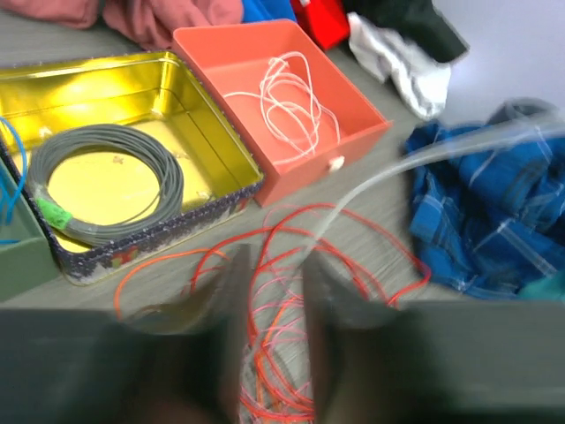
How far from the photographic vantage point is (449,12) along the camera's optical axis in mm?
583

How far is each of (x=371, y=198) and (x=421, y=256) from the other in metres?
0.09

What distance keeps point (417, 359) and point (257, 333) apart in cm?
25.7

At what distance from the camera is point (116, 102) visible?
0.34m

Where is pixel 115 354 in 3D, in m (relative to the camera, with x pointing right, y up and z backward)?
(-0.018, -0.015, -0.036)

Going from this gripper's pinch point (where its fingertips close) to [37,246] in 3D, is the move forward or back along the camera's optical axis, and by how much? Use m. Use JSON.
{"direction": "forward", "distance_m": 0.051}

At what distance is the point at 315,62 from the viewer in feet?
1.47

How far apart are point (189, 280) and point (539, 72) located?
23.13 inches

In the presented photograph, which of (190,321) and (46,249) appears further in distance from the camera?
(46,249)

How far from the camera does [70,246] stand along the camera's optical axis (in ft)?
0.85

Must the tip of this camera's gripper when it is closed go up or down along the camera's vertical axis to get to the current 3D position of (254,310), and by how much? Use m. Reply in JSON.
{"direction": "down", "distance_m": 0.062}

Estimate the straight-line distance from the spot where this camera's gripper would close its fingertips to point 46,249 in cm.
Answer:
15.3

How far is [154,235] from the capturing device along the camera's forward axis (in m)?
0.25

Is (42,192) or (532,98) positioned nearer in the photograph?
(42,192)

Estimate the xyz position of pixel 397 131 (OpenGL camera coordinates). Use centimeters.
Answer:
(17.4, 12.6, -52.5)

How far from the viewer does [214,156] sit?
1.157 feet

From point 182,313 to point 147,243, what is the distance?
0.639ft

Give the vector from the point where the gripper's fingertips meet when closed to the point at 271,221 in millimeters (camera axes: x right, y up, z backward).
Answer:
(-9, 11, -199)

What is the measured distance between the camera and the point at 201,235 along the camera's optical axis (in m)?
0.31

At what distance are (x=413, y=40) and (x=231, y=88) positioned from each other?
0.941 feet

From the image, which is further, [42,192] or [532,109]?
[532,109]

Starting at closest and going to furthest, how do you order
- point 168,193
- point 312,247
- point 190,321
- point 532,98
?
point 190,321, point 168,193, point 312,247, point 532,98

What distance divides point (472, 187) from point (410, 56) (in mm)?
237

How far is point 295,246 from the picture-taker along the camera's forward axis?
343 millimetres

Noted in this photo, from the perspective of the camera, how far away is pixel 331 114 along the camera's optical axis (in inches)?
18.04

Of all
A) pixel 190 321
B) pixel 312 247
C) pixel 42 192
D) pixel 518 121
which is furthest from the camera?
pixel 518 121

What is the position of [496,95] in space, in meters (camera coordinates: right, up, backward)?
(0.355, 0.196, -0.571)
